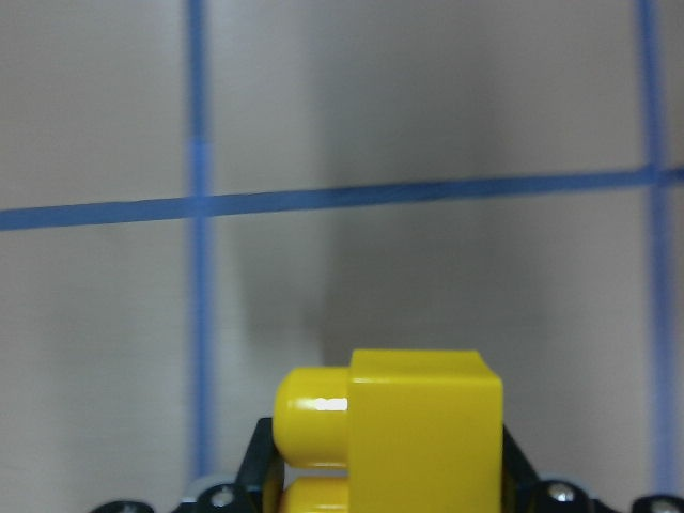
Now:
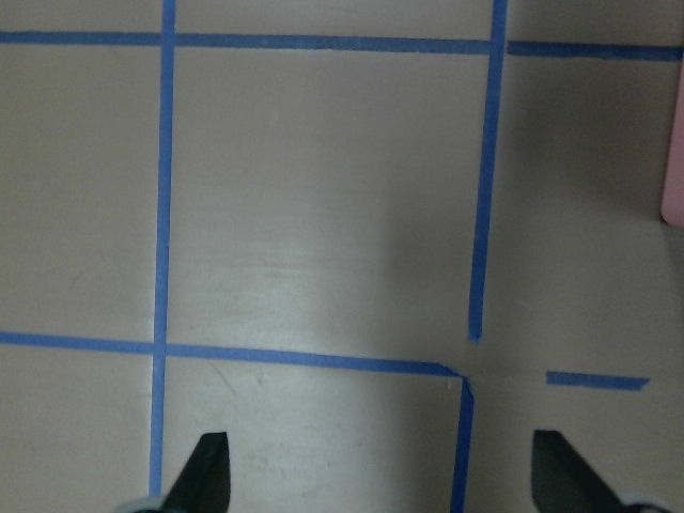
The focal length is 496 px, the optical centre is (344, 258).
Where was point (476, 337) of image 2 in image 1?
out of view
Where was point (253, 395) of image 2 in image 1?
out of view
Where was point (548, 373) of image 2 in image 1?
out of view
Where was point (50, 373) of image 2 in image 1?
out of view
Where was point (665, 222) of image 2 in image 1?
out of view
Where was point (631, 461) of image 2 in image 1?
out of view
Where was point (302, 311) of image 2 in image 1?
out of view
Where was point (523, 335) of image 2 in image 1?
out of view
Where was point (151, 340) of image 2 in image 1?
out of view
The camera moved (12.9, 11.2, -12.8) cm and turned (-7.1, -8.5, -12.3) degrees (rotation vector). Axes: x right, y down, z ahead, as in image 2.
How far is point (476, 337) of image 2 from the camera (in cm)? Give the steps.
In image 1: out of view, so can't triangulate
Depth by eye ≈ 36.6 cm
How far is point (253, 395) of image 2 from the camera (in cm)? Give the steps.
In image 1: out of view, so can't triangulate
Depth by eye ≈ 38.1 cm
